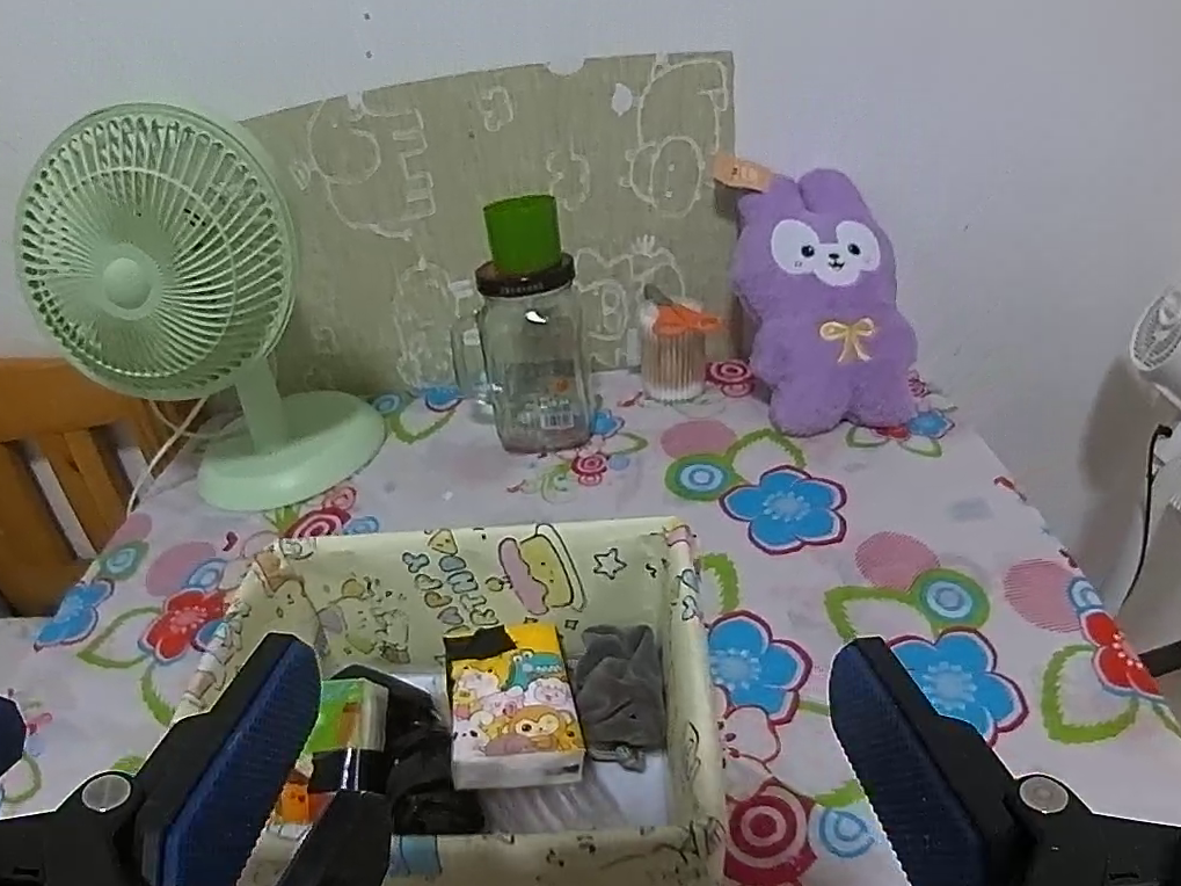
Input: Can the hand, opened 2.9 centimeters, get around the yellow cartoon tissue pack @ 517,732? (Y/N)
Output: N
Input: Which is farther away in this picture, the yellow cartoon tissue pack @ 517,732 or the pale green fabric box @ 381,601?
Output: The pale green fabric box
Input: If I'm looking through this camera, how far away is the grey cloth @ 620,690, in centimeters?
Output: 26.6 centimeters
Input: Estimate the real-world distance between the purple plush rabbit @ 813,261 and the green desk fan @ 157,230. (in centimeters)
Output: 45.5 centimeters
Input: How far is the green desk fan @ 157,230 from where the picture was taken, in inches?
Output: 14.3 inches
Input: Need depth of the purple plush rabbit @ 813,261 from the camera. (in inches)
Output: 19.9 inches
